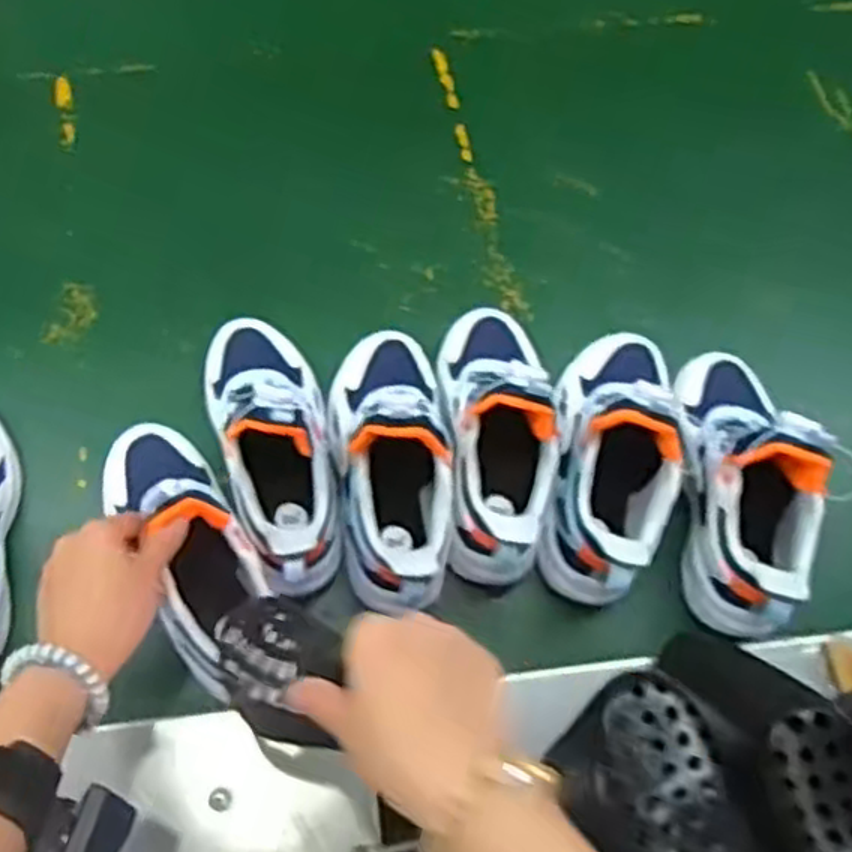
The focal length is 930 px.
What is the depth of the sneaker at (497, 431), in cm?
67.8
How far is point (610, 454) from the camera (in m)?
0.63
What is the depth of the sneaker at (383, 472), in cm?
67.3
